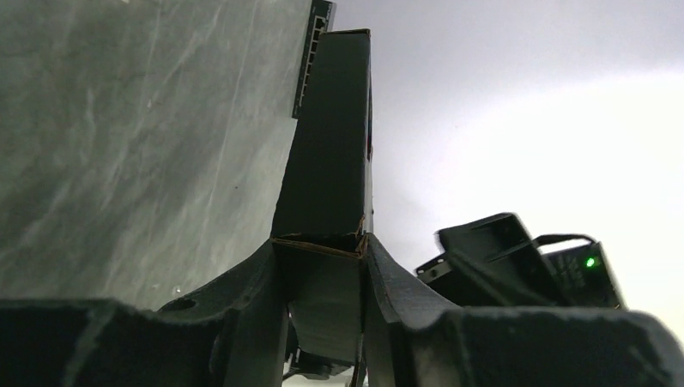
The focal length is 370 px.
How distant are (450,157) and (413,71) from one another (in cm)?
18.4

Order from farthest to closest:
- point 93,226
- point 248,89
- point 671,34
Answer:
point 671,34, point 248,89, point 93,226

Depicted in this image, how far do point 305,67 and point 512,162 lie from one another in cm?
46.8

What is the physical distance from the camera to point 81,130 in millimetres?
95

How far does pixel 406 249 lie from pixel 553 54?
46.8 centimetres

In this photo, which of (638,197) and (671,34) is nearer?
(671,34)

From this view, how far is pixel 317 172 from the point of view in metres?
0.117

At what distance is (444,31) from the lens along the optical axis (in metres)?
0.637

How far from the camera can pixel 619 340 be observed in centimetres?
3.2

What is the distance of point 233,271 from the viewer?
0.325 feet

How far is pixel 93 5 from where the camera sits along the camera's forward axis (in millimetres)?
89

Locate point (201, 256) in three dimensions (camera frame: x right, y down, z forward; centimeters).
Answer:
(-8.8, 3.9, 23.1)

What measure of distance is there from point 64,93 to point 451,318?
0.098 m

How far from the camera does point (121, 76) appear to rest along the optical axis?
10.6 cm

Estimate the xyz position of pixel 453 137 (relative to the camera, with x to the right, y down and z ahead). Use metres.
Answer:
(0.216, -0.108, 0.714)

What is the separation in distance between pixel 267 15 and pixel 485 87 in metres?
0.528

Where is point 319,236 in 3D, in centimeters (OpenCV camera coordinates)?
(-0.6, 1.2, 10.2)

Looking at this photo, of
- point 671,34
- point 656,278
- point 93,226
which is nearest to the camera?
point 93,226

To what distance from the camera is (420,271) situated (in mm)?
307

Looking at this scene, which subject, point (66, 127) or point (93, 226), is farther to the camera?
point (93, 226)

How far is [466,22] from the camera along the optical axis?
631 mm

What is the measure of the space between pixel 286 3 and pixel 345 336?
0.900ft

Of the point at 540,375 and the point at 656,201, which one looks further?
the point at 656,201
